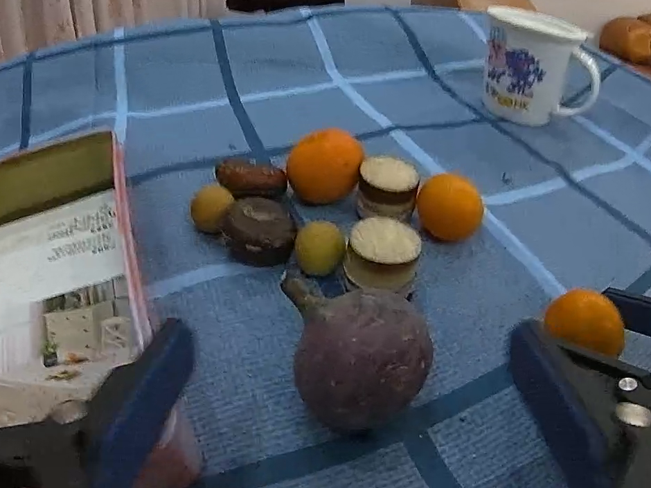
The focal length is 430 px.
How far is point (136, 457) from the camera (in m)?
0.070
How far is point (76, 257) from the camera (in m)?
0.199
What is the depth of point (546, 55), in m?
0.322
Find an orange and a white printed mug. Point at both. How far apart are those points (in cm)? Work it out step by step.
Orange: pixel (449, 205), depth ~ 21.8 cm
White printed mug: pixel (530, 49), depth ~ 32.3 cm
Offset in the image plane ~ 16.9 cm
Depth offset = 32.3 - 21.8 = 10.5 cm
Distance = sqrt(offset in the image plane**2 + depth offset**2) = sqrt(16.9**2 + 10.5**2) = 19.9 cm
